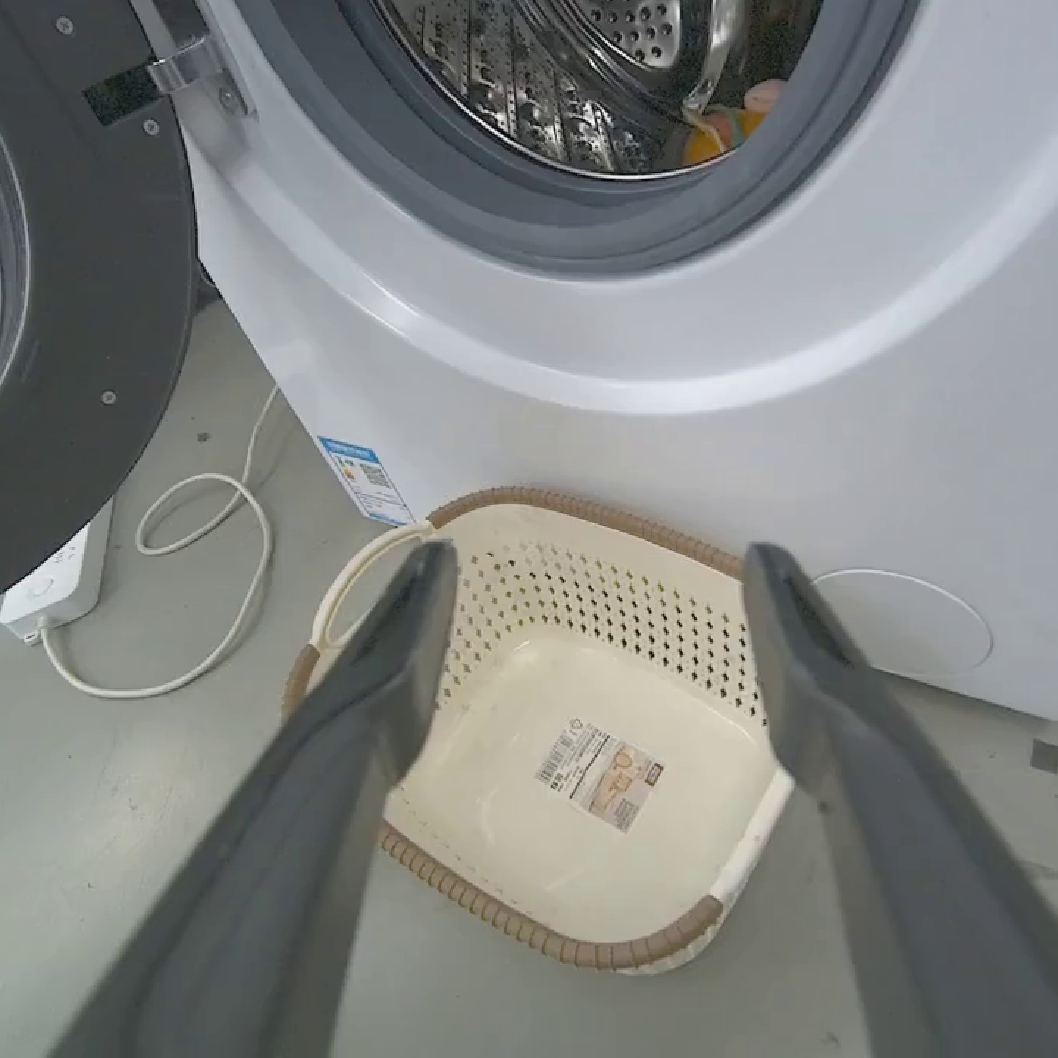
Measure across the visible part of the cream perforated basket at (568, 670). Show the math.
Real size ≈ 25.2 cm
Endpoints: (454, 900), (644, 520)
Size in the image = √((644 - 454)² + (900 - 520)²) = 425 px
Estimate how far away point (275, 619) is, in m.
0.70
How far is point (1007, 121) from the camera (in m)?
0.25
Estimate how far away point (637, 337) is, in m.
0.40
